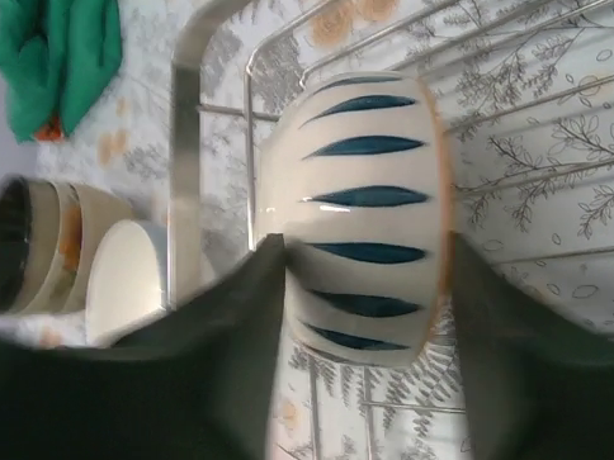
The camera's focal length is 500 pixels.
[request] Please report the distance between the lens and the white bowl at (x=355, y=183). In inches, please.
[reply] Close to 5.2in.
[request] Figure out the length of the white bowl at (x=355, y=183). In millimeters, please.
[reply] 85mm end to end.
